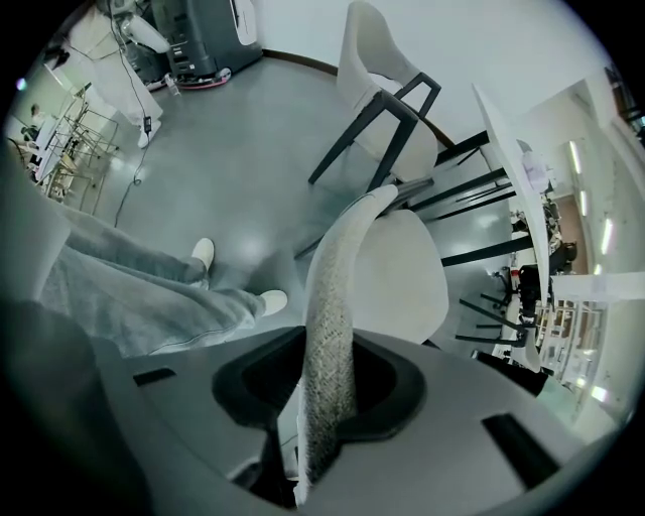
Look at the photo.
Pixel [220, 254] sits 27.1 in from the camera.
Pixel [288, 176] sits 31.1 in from the camera.
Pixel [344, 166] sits 34.6 in from the camera.
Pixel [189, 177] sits 25.5 in from the camera.
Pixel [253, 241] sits 28.8 in from the camera.
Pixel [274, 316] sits 29.1 in from the camera.
